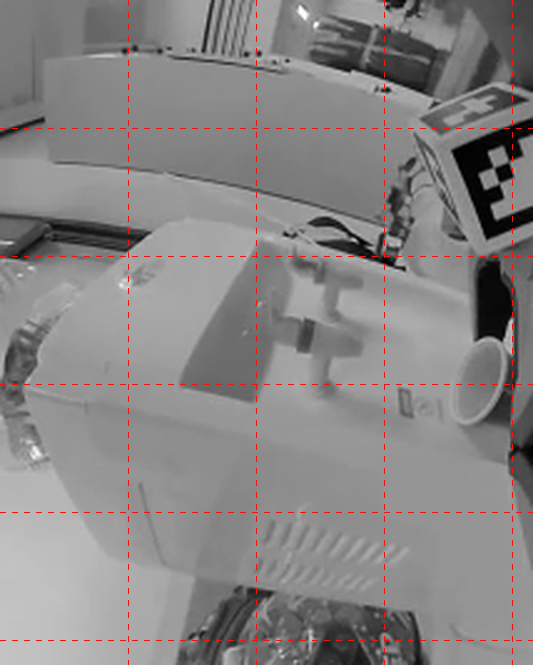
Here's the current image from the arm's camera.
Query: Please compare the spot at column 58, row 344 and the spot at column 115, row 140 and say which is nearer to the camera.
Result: spot at column 58, row 344
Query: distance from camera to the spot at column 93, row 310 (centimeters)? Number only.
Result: 26.4
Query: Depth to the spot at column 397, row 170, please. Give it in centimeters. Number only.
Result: 124.4
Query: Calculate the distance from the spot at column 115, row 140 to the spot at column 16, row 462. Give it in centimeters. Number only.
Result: 141.2
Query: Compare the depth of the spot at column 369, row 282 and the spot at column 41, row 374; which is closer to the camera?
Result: spot at column 41, row 374
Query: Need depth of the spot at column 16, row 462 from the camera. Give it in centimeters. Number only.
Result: 34.5
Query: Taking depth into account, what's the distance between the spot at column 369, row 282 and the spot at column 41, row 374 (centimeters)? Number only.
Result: 29.1
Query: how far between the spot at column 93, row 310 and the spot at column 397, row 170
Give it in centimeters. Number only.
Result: 124.1
